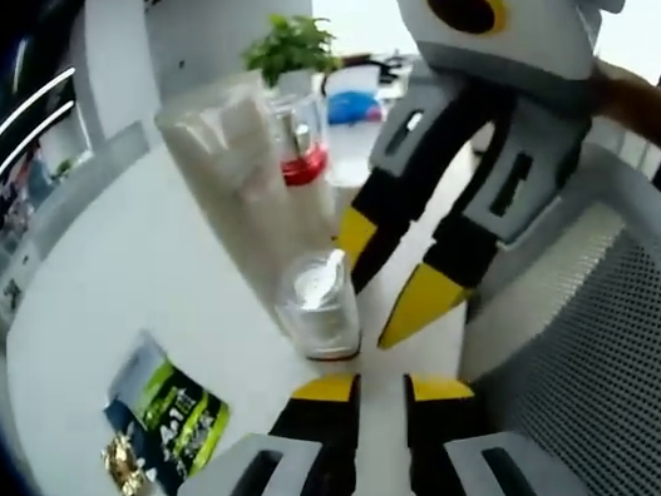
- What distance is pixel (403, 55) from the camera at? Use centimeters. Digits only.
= 115.5
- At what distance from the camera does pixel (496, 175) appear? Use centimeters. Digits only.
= 8.0
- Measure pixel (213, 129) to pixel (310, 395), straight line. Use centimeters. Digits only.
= 10.3
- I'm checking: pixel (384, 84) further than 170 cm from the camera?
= no
